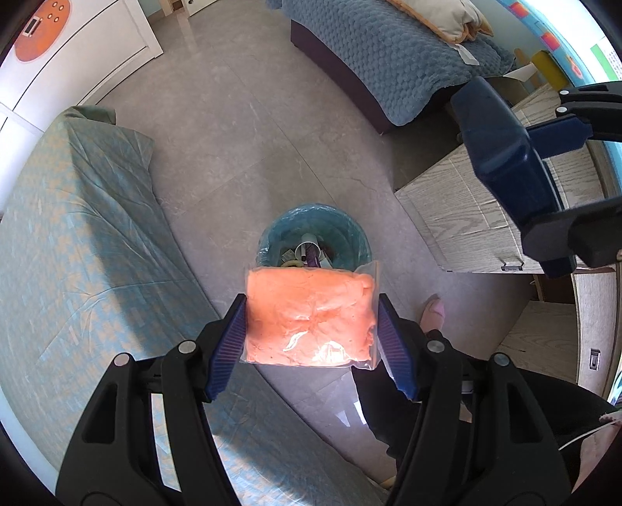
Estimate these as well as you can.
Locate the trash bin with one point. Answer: 352,238
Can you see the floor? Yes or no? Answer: Yes.
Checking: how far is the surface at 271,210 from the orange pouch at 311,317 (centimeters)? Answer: ~71.0 cm.
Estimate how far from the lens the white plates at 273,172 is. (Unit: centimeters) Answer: I can't find the white plates in this picture.
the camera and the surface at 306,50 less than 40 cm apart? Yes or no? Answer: No.
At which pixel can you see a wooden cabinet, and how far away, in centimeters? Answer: 459,210, 54.5 cm
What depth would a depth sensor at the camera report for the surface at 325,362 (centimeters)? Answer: ~10.5 cm.
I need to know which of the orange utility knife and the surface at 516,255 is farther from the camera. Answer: I can't spot any orange utility knife.
